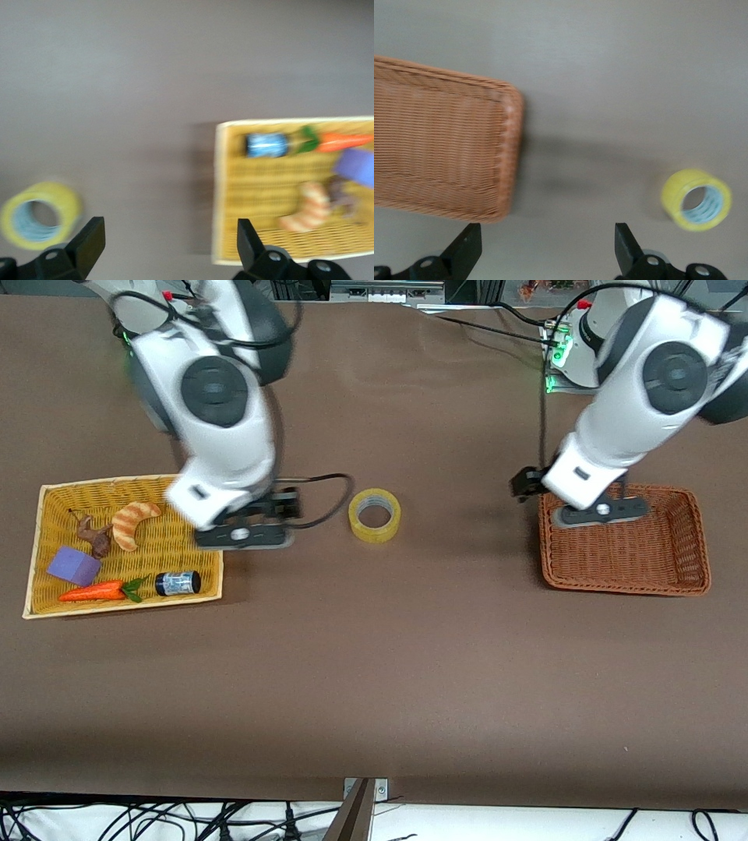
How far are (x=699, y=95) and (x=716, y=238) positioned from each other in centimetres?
31.5

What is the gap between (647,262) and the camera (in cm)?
10.3

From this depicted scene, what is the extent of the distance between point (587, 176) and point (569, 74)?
198 mm

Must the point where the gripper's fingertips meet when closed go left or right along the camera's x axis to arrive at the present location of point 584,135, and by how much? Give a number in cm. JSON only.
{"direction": "right", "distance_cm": 5.0}

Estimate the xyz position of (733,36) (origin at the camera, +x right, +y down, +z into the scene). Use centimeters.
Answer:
(30.1, -18.7, 39.6)

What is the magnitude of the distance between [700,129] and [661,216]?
19.4 cm

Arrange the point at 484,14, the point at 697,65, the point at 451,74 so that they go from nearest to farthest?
the point at 451,74
the point at 484,14
the point at 697,65

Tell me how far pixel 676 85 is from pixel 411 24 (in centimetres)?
47.3

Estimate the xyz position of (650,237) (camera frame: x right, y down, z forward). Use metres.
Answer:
(0.187, 0.204, 0.482)

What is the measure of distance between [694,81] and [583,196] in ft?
0.986

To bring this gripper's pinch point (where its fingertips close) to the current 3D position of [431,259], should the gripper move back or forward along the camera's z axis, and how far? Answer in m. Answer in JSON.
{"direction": "back", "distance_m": 0.058}

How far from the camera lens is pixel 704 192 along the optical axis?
45.2 cm

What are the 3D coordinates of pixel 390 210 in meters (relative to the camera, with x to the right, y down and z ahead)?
(-0.345, 0.136, 0.449)

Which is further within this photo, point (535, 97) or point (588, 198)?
point (588, 198)

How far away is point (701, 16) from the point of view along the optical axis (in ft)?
1.271

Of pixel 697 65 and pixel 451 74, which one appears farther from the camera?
pixel 697 65

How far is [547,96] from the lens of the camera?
40.9 cm

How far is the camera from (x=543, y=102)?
1.349ft

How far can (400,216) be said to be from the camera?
0.453 metres

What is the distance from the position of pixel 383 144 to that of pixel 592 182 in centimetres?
39.9

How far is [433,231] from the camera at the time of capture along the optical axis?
0.462 m

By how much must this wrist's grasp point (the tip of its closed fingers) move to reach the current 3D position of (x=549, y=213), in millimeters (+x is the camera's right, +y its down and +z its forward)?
(-17, 83, 297)

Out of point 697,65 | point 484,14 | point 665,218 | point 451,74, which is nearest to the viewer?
point 451,74

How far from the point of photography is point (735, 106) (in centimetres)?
42.4

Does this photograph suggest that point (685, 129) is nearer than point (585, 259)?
Yes

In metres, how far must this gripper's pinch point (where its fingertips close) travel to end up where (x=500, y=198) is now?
0.245

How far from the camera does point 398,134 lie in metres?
0.414
